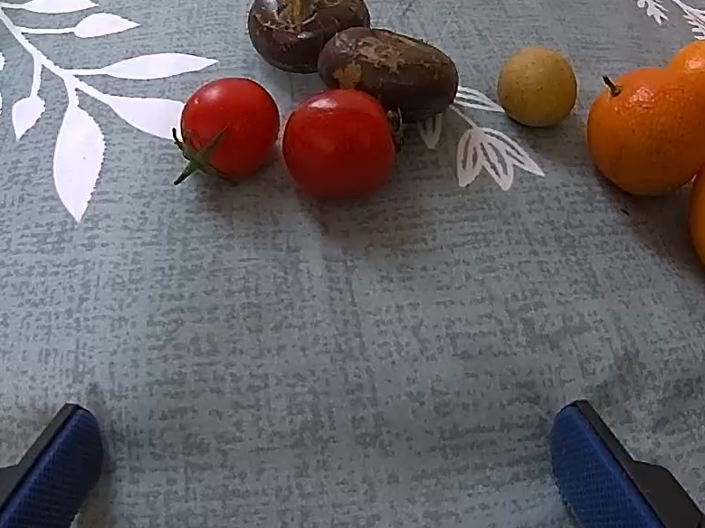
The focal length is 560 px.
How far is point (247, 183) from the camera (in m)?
0.152
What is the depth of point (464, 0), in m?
0.211
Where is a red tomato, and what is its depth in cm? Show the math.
Pixel: (336, 134)
Endpoints: (283, 144), (394, 144)
Span in the image = 394 - 283 = 111 px
Real span ≈ 2.8 cm
Distance = focal length · real span / span in the image = 560 · 2.8 / 111 = 14.1 cm
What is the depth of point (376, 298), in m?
0.129
